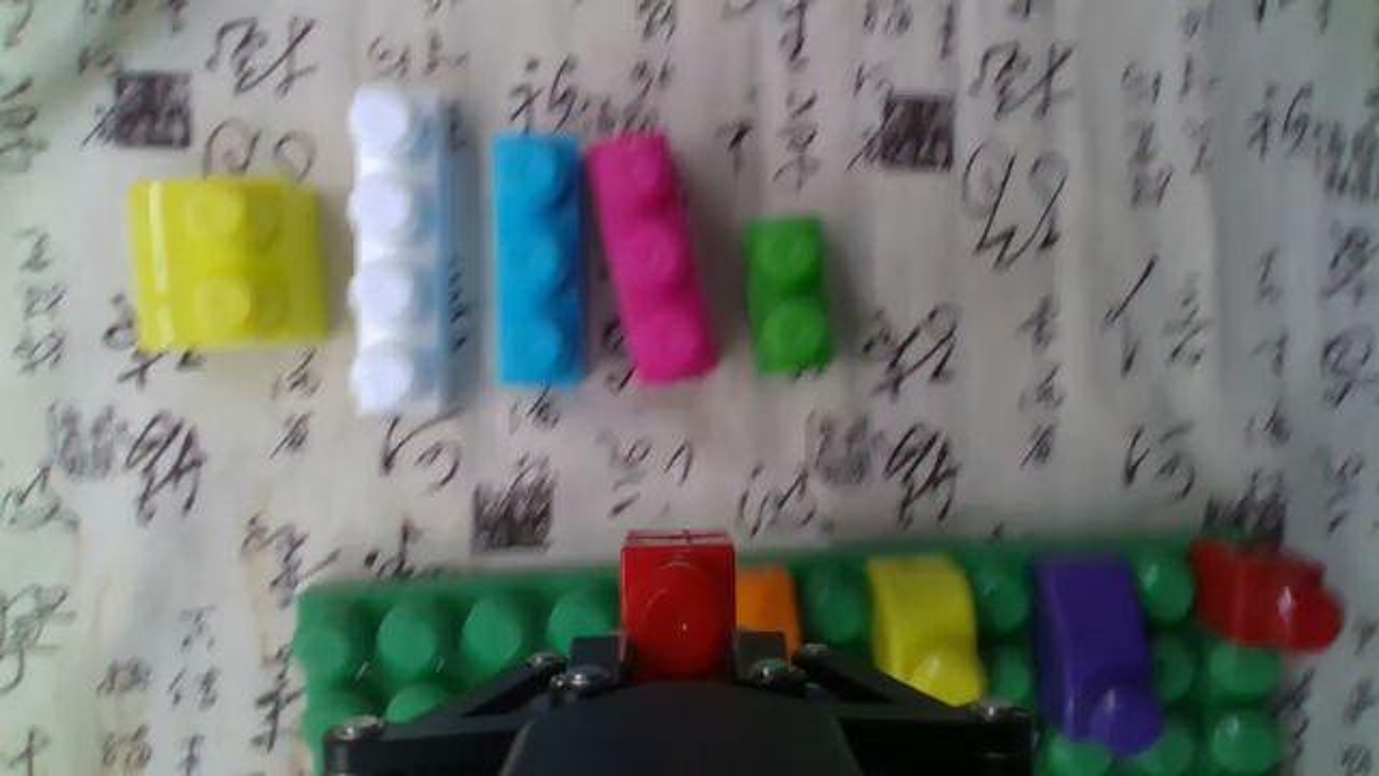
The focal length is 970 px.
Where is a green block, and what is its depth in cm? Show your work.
Pixel: (787, 279)
Opposite edges: (781, 218), (794, 372)
Size in the image = sqrt((794 - 781)^2 + (372 - 218)^2) = 155 px
Physical size: about 5.8 cm
Depth = focal length * physical size / size in the image = 970 * 5.8 / 155 = 36.3 cm
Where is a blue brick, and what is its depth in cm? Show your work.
Pixel: (539, 186)
Opposite edges: (536, 136), (542, 383)
Size in the image = sqrt((542 - 536)^2 + (383 - 136)^2) = 247 px
Physical size: about 8.6 cm
Depth = focal length * physical size / size in the image = 970 * 8.6 / 247 = 33.8 cm
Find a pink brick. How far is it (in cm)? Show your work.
Pixel: (634, 179)
Opposite edges: (623, 136), (678, 380)
Size in the image = sqrt((678 - 623)^2 + (380 - 136)^2) = 250 px
Physical size: about 8.8 cm
Depth = focal length * physical size / size in the image = 970 * 8.8 / 250 = 34.1 cm
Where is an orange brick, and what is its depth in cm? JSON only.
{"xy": [768, 613], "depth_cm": 35.6}
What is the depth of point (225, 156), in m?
0.39
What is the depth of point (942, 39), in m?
0.40
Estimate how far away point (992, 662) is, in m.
0.37
